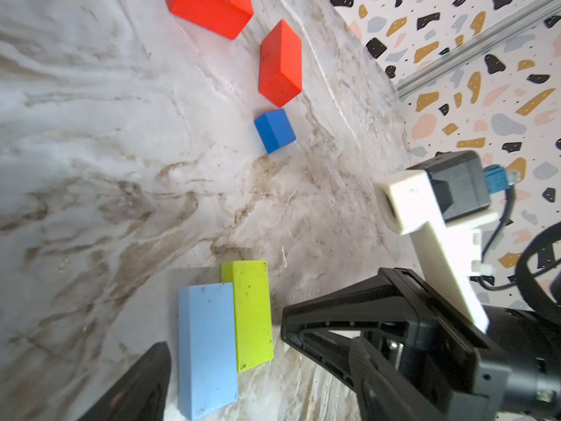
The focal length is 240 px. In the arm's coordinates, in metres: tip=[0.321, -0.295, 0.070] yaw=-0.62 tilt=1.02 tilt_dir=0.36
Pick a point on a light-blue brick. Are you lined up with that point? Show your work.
Light-blue brick: pixel (207, 346)
Going straight down, the gripper lands at: (203, 345)
Error right in the image ≈ 0.003 m
Error up in the image ≈ 0.000 m
Image right, in the arm's axes = (cos(yaw), sin(yaw)) = (cos(-0.62), sin(-0.62)) = (0.814, -0.581)
Image up, in the arm's axes = (-sin(yaw), cos(yaw)) = (0.581, 0.814)
Move = error right · image right + error up · image up = 0.003 · (0.814, -0.581) + 0.000 · (0.581, 0.814) = (0.002, -0.002) m
Goal = tip + move = (0.321, -0.295) + (0.002, -0.002) = (0.323, -0.297) m
Length of the move = √(0.002² + (-0.002)²) = 0.003 m
Lined up (within 0.02 m)? 0.003 < 0.02, so yes
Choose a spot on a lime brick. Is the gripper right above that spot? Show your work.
Lime brick: pixel (252, 313)
Going straight down, the gripper lands at: (203, 345)
Error right in the image ≈ 0.034 m
Error up in the image ≈ 0.014 m
Image right, in the arm's axes = (cos(yaw), sin(yaw)) = (cos(-0.62), sin(-0.62)) = (0.814, -0.581)
Image up, in the arm's axes = (-sin(yaw), cos(yaw)) = (0.581, 0.814)
Move = error right · image right + error up · image up = 0.034 · (0.814, -0.581) + 0.014 · (0.581, 0.814) = (0.036, -0.008) m
Goal = tip + move = (0.321, -0.295) + (0.036, -0.008) = (0.357, -0.303) m
Length of the move = √(0.036² + (-0.008)²) = 0.037 m
Lined up (within 0.02 m)? 0.037 ≥ 0.02, so no
